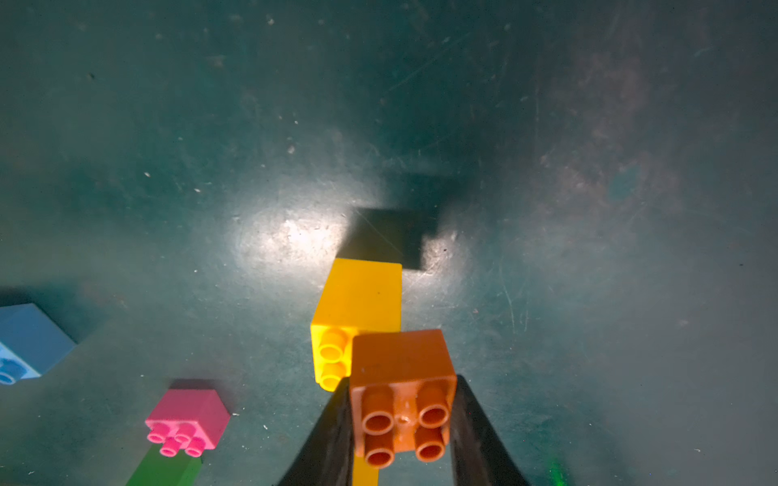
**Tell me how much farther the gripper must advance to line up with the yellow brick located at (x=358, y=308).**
1.9 centimetres.

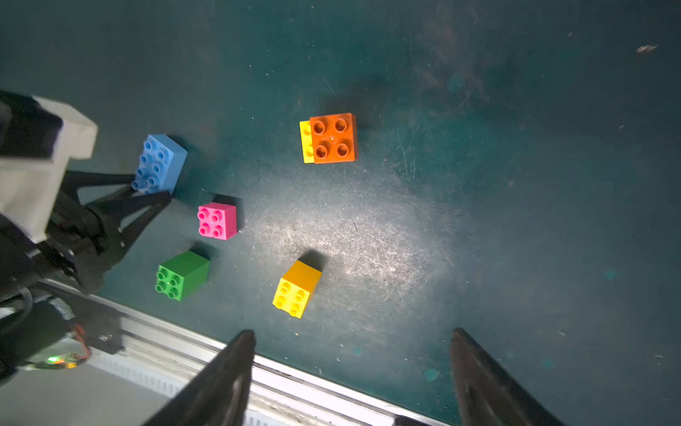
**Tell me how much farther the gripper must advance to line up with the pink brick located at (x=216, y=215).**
16.0 centimetres.

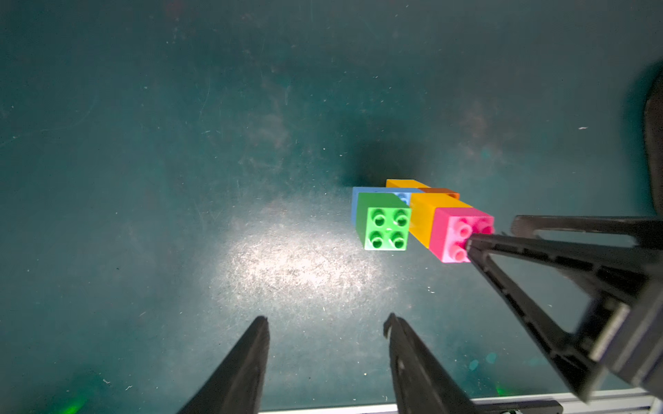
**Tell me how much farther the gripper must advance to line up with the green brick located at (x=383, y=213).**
8.3 centimetres.

